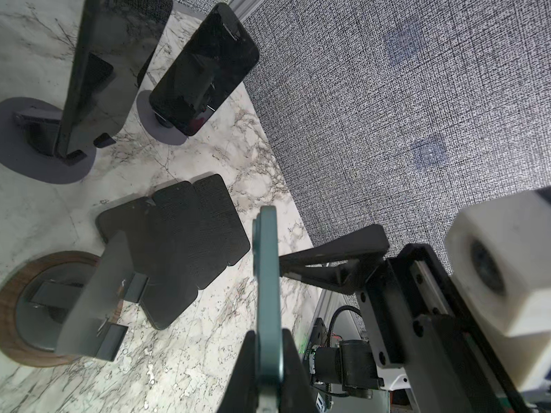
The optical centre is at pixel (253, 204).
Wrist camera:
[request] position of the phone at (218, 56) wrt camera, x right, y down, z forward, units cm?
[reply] (-5.5, -17.8, 28.2)
